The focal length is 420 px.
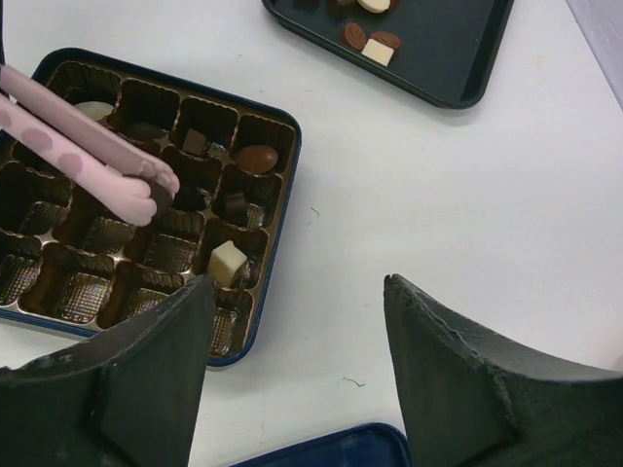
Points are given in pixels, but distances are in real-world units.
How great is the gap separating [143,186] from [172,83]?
13.2 centimetres

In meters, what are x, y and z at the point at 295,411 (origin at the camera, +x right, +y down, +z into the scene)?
(-0.011, 0.123, 0.290)

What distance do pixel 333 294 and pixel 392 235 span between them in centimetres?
7.5

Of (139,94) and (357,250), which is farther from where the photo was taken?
(357,250)

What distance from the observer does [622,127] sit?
47.6 cm

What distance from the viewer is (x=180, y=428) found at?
10.5 cm

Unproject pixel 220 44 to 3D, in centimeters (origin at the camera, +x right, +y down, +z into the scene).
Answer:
(-8.5, -17.5, 38.7)

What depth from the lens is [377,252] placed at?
34.9 cm

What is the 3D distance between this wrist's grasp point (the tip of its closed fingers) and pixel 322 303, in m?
0.18

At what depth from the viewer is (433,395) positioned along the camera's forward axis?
93mm

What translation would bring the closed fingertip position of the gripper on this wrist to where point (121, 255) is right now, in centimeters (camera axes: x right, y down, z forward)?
(-11.0, -0.4, 10.2)

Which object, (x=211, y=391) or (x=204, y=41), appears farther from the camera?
(x=204, y=41)

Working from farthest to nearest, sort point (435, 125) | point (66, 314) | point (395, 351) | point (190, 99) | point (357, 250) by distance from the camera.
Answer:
point (435, 125), point (357, 250), point (190, 99), point (66, 314), point (395, 351)

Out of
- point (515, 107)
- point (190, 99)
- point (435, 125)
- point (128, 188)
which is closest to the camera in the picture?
point (128, 188)

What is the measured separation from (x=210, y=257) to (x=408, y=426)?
19.6 centimetres

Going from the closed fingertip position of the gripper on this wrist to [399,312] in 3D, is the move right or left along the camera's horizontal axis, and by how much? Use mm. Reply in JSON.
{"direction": "right", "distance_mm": 31}

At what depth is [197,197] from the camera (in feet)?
1.03

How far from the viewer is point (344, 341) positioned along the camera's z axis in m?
0.32

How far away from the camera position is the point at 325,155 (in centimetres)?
37.1

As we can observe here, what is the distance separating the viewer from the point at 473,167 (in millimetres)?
406

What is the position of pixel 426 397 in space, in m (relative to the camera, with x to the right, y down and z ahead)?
(0.027, 0.039, 0.099)

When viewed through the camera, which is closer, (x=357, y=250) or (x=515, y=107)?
(x=357, y=250)

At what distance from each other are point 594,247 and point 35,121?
1.503 ft

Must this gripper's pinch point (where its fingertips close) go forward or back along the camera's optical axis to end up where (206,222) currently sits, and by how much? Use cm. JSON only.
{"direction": "forward", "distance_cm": 12.2}

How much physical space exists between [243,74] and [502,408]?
373 millimetres

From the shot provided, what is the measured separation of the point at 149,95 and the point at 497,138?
13.00 inches

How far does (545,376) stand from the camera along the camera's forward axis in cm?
6.1
